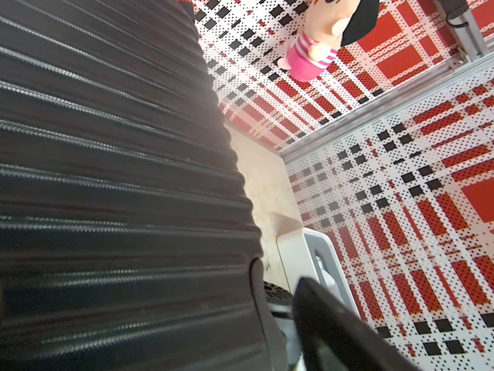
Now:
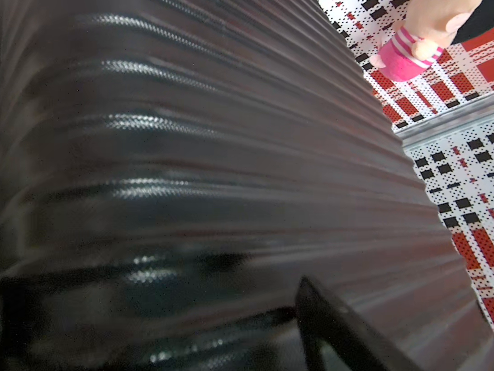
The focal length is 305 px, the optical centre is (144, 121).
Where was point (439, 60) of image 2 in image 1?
[344, 60]
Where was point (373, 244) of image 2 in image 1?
[186, 230]
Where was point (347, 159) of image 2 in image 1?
[177, 154]
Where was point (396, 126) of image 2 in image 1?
[319, 123]
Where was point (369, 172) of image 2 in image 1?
[206, 166]
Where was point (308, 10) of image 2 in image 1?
[183, 20]
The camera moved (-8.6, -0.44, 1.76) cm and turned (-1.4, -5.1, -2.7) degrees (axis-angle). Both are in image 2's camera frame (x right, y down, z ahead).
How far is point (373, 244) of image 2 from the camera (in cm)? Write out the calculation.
Match in image 1: (186, 230)
Lens distortion: small, but non-square pixels can throw off triangulation
Depth by eye ≈ 16.6 cm
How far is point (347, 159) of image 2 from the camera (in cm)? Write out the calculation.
Match in image 1: (177, 154)
Lens distortion: small
Without the rotation = (177, 154) rotated by (1.4, 5.1, 2.7) degrees = (203, 149)
Disparity in x = 203 - 347 = -144 px
Pixels from centre = 203 - 144 = 59 px
Depth = (focal length × move right - pixels from centre × move ahead) / disparity = (305 × (-8.6) - 59 × 1.76) / (-144) = (-2623 - 103.84) / (-144) = -2726.84 / (-144) = 18.9 cm
